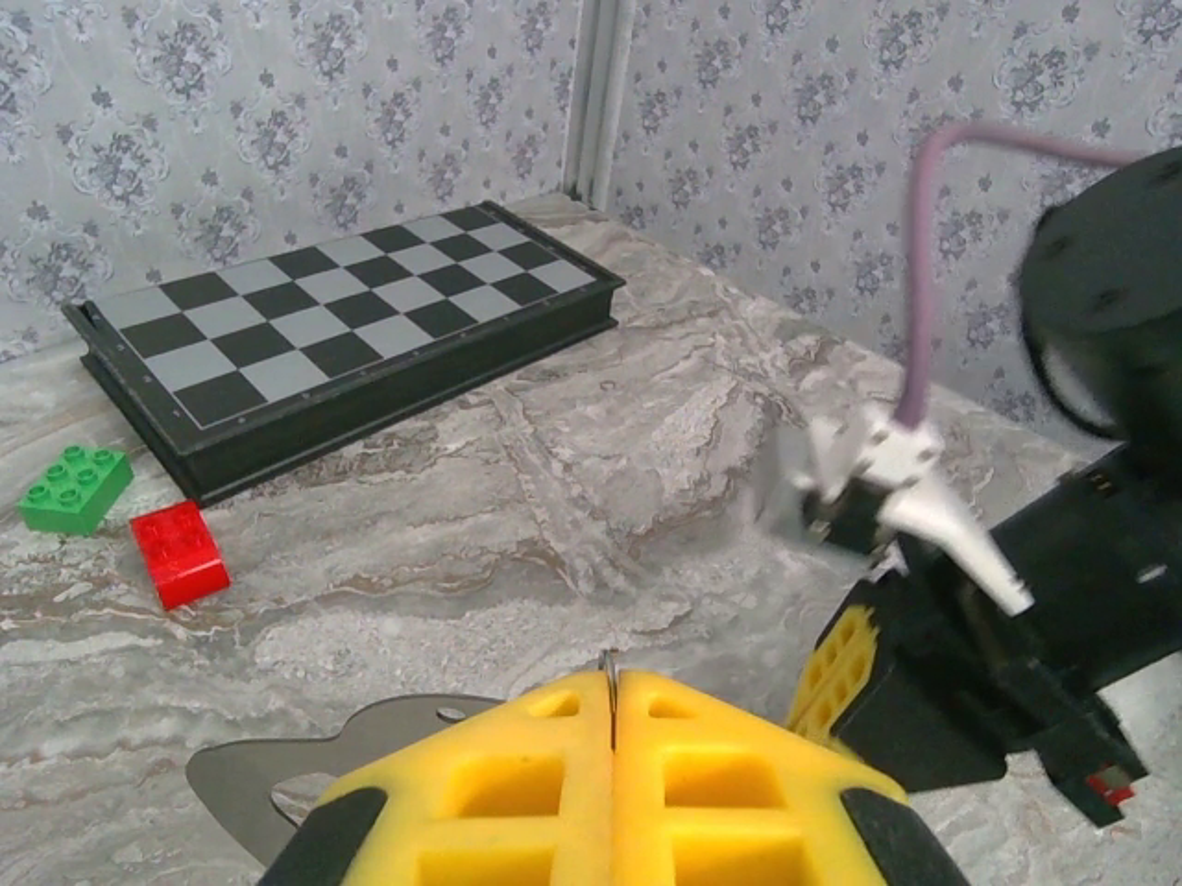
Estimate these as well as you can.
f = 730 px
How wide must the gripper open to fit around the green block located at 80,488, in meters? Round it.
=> Approximately 0.04 meters.
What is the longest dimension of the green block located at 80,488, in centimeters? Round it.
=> Approximately 5 centimeters.
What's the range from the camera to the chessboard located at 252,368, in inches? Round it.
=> Approximately 18 inches.
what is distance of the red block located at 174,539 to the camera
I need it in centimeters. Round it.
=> Approximately 37 centimeters.
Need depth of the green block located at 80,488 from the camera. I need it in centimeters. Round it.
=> Approximately 39 centimeters.
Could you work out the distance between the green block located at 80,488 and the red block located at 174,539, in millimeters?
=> Approximately 69 millimeters.
